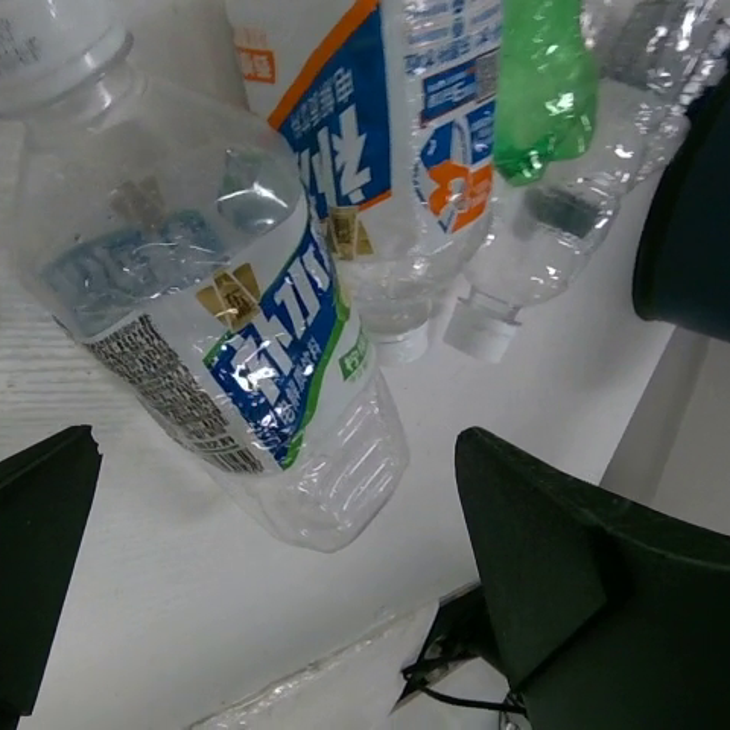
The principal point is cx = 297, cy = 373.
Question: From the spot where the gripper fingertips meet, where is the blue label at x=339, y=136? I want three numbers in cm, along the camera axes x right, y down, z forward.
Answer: (1.7, -7.8, 0.5)

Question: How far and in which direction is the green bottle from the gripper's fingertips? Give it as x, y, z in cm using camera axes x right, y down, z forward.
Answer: (8.8, -11.6, 4.4)

